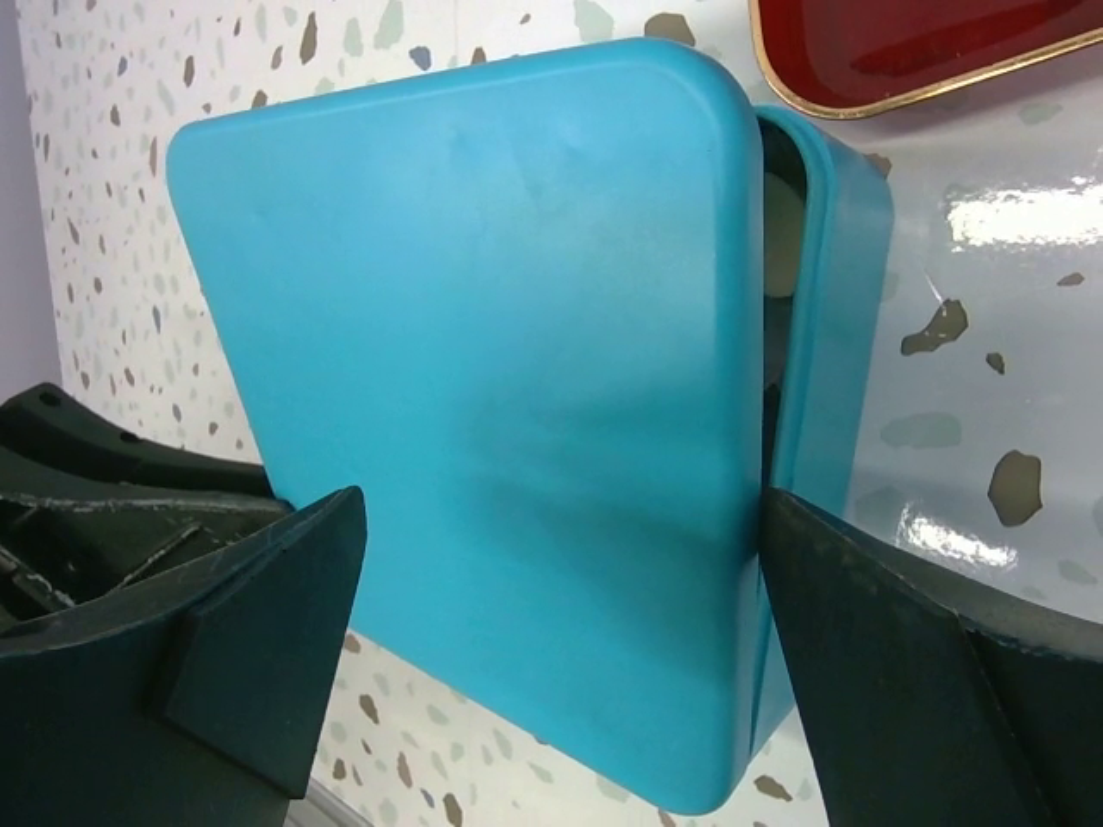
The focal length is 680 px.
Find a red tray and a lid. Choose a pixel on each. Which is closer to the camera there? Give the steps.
Red tray: at (840, 59), depth ≈ 18.9 cm
Lid: at (479, 276), depth ≈ 14.7 cm
Compare the depths: 14.7 < 18.9
Closer: lid
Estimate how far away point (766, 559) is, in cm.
14.2
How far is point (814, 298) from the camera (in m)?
0.14
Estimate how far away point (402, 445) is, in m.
0.19
